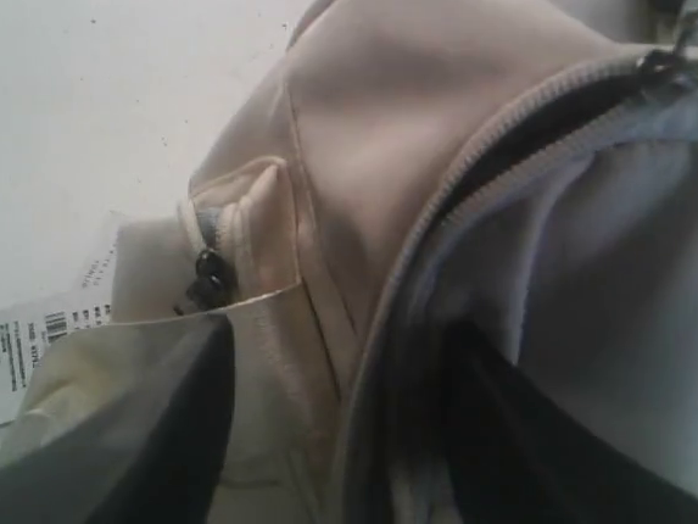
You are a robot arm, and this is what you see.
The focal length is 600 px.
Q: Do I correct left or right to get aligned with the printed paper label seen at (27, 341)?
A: I'm going with left.
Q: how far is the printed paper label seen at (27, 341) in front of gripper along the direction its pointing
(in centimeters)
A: Looks like 12.9cm.
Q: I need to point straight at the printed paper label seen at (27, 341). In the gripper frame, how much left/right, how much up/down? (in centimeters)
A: Move the gripper 13.6cm left and 7.7cm down.
